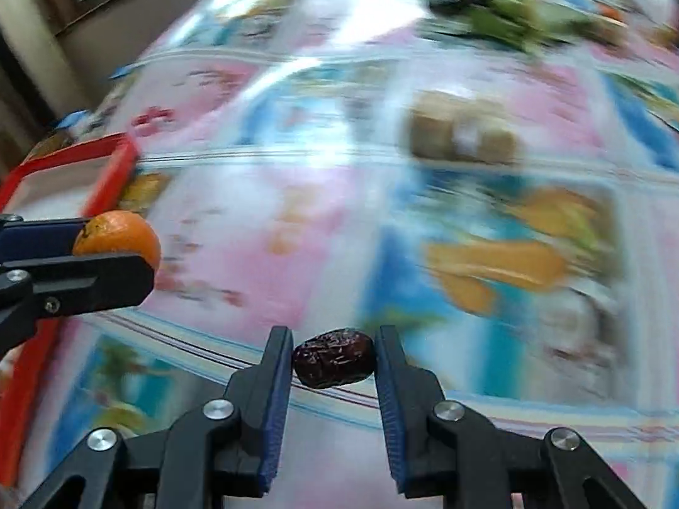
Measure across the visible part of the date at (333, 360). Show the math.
True span ~ 1.8 cm
Edge pixels: (327, 331), (340, 386)
Apparent span = sqrt((340 - 327)**2 + (386 - 331)**2) = 57 px
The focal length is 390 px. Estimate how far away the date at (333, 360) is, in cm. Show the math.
Distance from the camera = focal length * true span / apparent span = 390 * 1.8 / 57 = 12.3 cm
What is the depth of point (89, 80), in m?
1.651
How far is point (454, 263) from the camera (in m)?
0.178
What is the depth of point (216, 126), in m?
0.322
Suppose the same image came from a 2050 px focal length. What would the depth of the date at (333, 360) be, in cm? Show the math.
Distance from the camera = focal length * true span / apparent span = 2050 * 1.8 / 57 = 64.7 cm
